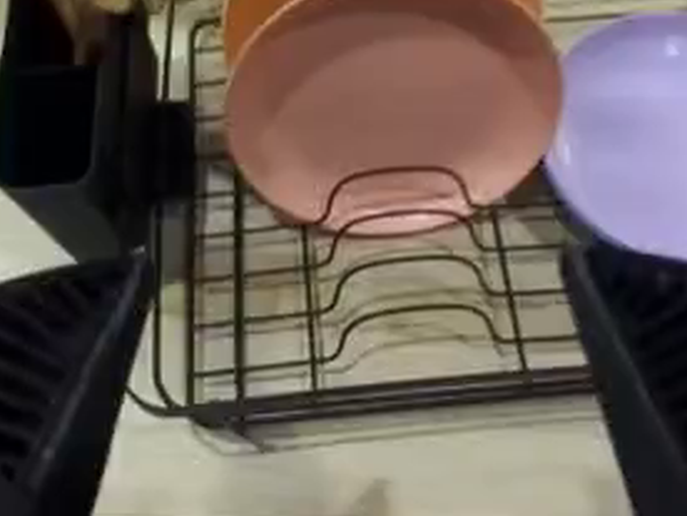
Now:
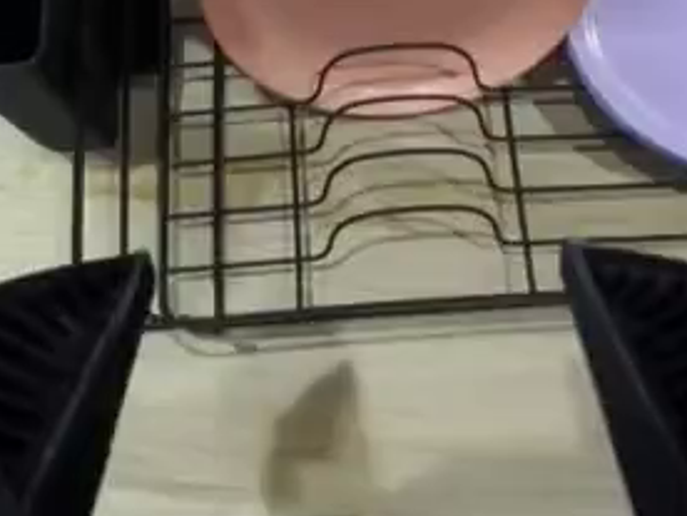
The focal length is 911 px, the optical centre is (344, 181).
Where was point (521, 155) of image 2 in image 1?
[511, 264]
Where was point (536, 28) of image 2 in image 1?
[516, 153]
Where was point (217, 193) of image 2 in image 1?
[238, 304]
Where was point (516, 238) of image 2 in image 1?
[509, 336]
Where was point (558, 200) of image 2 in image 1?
[546, 302]
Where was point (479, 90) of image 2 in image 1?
[469, 208]
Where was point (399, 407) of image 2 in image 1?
[410, 498]
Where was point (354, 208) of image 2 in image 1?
[362, 312]
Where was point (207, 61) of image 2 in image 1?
[229, 191]
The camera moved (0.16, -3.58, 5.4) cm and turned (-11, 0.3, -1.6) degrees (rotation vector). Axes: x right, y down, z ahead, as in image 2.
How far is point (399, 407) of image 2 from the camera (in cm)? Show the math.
In image 1: (410, 498)
Lens distortion: small
Corrected for the turn = (410, 498) rotated by (11, -0.3, 1.6) degrees = (396, 314)
Shift in y = 314 − 407 = -93 px
Pixels from centre = 314 − 181 = 133 px
Depth = (focal length × move down − pixels from centre × move ahead) ÷ shift = (911 × (-3.58) − 133 × 5.4) ÷ (-93) = (-3261.38 − 718.2) ÷ (-93) = -3979.58 ÷ (-93) = 42.8 cm
